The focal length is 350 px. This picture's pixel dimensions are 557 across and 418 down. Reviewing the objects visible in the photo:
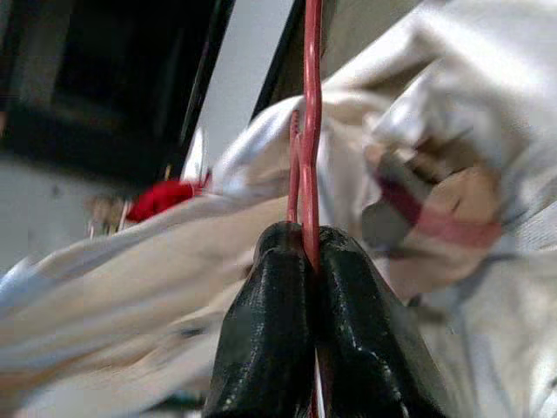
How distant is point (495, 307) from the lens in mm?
218

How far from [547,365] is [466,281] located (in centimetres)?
8.6

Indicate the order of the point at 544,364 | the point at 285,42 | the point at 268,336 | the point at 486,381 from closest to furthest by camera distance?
the point at 268,336 → the point at 544,364 → the point at 486,381 → the point at 285,42

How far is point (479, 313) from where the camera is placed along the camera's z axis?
23.0 cm

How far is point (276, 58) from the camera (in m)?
0.725

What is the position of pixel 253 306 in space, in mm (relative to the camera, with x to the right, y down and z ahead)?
(-4, 18, 63)

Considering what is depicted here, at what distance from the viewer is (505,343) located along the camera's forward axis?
0.203 m

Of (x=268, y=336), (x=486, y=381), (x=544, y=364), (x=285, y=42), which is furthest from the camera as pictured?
(x=285, y=42)

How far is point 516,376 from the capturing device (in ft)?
0.620

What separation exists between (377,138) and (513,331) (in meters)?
0.142

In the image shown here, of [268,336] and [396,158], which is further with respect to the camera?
[396,158]

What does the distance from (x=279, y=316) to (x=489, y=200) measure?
0.210 metres

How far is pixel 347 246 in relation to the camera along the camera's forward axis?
0.257ft

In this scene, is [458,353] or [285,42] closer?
[458,353]

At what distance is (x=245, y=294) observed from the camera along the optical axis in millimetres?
67

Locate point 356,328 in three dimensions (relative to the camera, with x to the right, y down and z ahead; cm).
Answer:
(1.3, 2.1, 5.9)

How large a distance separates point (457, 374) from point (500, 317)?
0.059 metres

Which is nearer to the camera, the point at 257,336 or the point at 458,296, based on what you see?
the point at 257,336

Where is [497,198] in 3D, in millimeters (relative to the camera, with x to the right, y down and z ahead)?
(140, -5, 221)

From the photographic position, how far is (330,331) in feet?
0.209

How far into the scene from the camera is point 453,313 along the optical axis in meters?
0.254

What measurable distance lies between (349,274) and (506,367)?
7.47 inches
